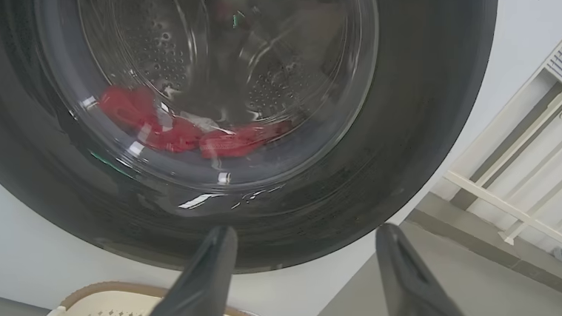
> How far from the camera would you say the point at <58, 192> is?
38.4 cm
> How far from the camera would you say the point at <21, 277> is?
48.5 cm
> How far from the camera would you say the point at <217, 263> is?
8.9 cm
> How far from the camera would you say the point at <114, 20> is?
41.6 cm
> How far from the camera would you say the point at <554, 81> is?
155.4 cm
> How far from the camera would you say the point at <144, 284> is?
49.9 cm
